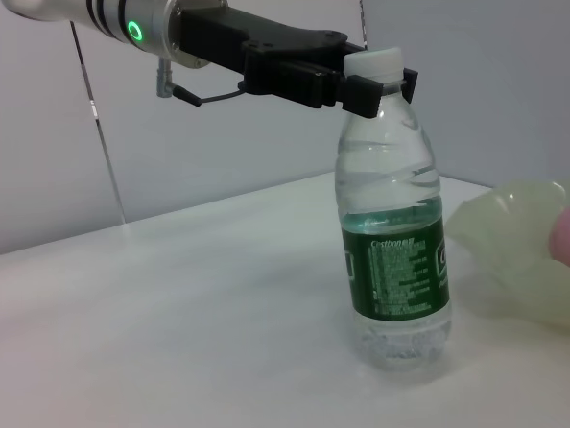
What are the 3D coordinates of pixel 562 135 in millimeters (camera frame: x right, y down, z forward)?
(274, -77, 572)

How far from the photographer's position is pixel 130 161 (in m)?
0.790

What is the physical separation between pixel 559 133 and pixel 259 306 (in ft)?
1.135

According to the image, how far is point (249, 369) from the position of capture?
393 millimetres

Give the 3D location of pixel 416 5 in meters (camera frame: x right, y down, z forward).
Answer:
(0.165, -0.262, 0.730)

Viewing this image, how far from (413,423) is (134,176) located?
577 millimetres

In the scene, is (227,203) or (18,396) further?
(227,203)

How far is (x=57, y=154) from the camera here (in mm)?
757

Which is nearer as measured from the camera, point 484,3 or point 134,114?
point 484,3

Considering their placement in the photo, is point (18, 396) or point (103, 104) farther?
point (103, 104)

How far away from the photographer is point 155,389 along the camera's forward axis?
0.390 meters

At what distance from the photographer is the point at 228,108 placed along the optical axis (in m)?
0.818

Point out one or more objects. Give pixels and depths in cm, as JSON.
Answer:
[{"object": "bottle", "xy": [395, 256], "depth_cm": 32.9}]

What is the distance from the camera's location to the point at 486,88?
65.4 cm

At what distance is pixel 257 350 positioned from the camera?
1.363 feet

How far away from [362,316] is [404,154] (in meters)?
0.103

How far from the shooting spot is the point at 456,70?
2.274 ft

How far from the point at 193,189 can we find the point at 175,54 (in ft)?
1.499
